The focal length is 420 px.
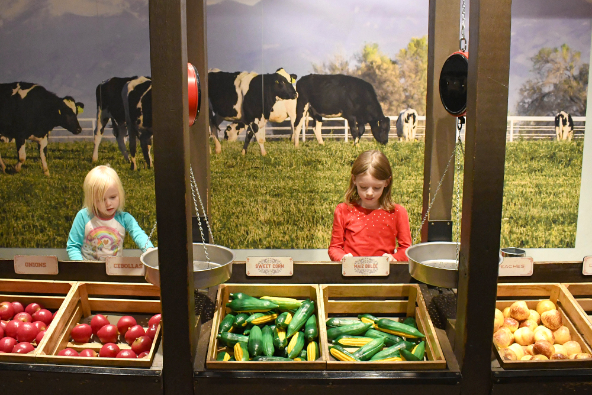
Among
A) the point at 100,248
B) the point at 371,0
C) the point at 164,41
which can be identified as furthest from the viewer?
the point at 371,0

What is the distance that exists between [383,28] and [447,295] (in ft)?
8.79

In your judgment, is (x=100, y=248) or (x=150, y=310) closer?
(x=150, y=310)

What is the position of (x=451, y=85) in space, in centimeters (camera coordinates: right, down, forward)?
(73, -53, 198)

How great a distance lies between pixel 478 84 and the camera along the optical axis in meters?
1.32

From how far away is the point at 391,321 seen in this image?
1854 mm

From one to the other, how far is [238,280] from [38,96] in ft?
10.6

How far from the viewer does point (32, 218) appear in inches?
167

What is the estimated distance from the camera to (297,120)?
3.89 meters

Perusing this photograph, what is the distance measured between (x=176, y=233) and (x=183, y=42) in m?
0.62

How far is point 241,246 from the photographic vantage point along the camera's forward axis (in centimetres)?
408

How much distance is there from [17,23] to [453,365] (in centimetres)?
451

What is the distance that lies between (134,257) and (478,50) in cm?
165

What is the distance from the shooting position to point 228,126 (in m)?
3.88

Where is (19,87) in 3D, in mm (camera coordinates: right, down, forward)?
(-2606, -1039, 3973)

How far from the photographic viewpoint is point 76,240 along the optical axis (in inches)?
104

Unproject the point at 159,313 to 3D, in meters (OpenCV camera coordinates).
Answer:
(-0.65, 0.55, 2.01)

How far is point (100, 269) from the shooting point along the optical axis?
2.03 m

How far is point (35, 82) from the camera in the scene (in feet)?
13.0

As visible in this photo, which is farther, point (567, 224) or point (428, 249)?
point (567, 224)

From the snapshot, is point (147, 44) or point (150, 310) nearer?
point (150, 310)

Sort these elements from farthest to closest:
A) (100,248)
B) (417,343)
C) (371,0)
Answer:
(371,0), (100,248), (417,343)

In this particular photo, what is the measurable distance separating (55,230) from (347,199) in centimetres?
319
